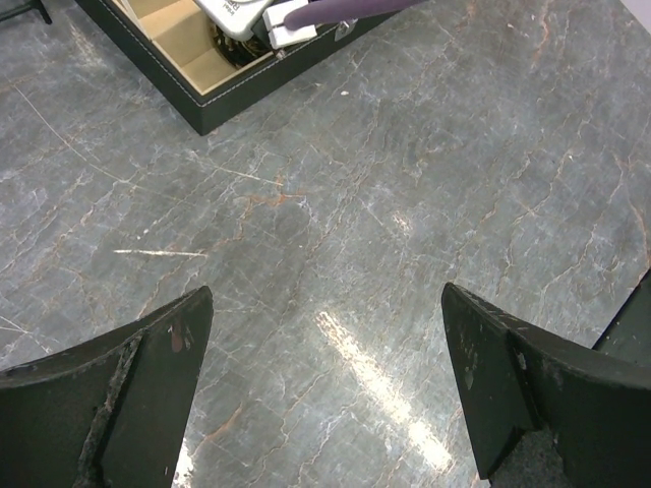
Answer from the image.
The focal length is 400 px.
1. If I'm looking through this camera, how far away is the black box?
320 millimeters
